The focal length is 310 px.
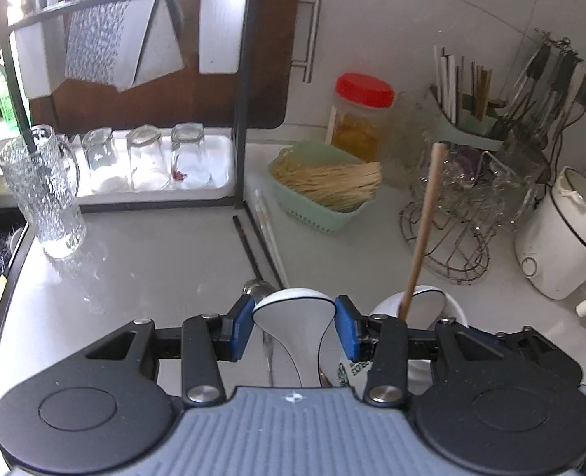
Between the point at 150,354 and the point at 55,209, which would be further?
the point at 55,209

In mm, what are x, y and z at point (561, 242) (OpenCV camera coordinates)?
(433, 10, 360)

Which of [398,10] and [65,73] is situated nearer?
[65,73]

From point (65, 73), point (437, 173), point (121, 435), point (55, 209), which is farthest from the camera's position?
point (55, 209)

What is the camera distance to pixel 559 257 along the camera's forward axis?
36.9cm

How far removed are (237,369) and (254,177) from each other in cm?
30.9

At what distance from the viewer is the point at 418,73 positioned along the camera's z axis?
18.65 inches

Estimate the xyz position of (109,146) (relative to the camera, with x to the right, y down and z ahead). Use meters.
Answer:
(-0.277, -0.136, 0.395)

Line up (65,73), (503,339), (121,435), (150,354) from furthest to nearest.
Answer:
(65,73) > (503,339) > (150,354) > (121,435)

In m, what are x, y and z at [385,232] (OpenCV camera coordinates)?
(0.140, -0.009, 0.459)

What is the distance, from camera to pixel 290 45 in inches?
14.87

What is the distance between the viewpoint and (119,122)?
0.388 meters

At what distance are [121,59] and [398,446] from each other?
1.259ft

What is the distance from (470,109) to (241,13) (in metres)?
0.454

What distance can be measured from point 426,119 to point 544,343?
1.355 feet

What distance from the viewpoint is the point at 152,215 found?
0.410 meters

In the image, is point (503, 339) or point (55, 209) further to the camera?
point (55, 209)

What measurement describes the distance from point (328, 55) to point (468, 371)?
19.57 inches

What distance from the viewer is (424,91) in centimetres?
49.5

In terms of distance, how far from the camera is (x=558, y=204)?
0.365m

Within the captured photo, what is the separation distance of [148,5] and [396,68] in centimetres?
41.3

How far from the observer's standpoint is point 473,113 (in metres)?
0.474

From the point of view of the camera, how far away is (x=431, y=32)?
16.19 inches
